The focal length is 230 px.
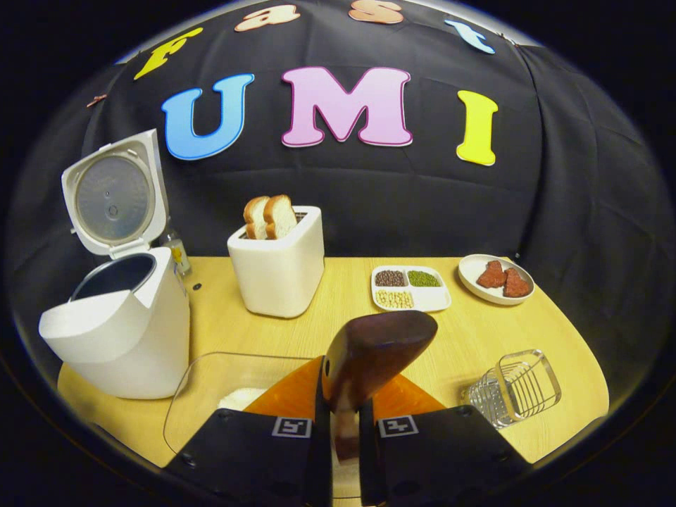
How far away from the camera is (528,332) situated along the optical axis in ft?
0.942

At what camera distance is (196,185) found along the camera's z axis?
566 mm

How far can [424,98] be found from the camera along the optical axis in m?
0.476

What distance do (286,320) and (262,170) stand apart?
17.99 inches

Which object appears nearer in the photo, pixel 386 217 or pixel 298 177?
pixel 298 177

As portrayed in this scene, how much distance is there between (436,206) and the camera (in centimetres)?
64.4

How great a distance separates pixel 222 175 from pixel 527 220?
3.679ft

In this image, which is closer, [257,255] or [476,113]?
[257,255]

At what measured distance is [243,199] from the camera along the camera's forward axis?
0.607 meters

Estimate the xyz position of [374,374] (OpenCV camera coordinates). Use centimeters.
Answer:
(1.2, 4.5, 6.4)

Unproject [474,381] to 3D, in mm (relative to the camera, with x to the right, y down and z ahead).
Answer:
(198, 210, 233)

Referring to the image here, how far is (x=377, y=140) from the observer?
546mm

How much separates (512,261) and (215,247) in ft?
3.817

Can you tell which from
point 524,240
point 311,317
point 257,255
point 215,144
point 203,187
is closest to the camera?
point 257,255

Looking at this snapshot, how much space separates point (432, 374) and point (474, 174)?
66.3 centimetres

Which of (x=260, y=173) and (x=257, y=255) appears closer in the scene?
(x=257, y=255)

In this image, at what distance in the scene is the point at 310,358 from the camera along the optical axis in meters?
0.301

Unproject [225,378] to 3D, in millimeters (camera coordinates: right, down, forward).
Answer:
(-167, 206, 254)

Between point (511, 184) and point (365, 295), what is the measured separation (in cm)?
70.7

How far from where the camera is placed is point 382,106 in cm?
49.5

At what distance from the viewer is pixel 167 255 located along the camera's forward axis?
304mm

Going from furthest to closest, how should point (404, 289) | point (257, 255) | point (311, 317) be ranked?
1. point (404, 289)
2. point (311, 317)
3. point (257, 255)

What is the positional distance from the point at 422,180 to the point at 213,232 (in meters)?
0.669
